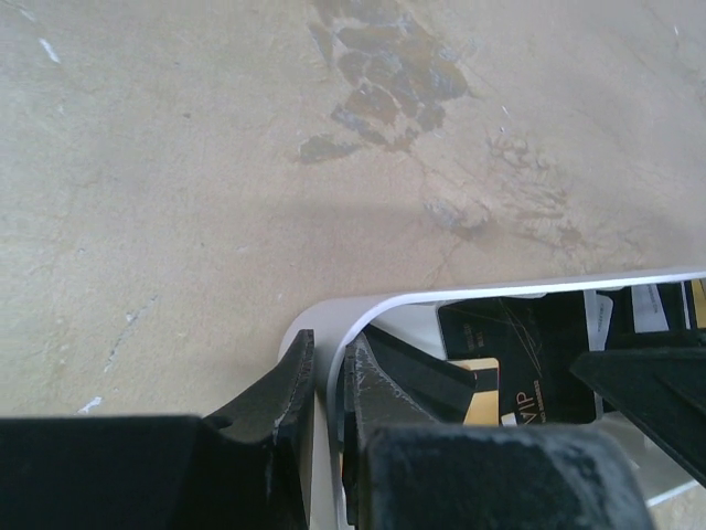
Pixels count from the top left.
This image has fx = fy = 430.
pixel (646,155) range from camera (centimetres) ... 32.4
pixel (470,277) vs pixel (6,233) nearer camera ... pixel (6,233)
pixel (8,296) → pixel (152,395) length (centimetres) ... 6.5
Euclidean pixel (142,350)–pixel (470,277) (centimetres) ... 17.4
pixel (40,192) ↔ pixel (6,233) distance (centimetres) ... 1.9
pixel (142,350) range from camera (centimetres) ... 17.8
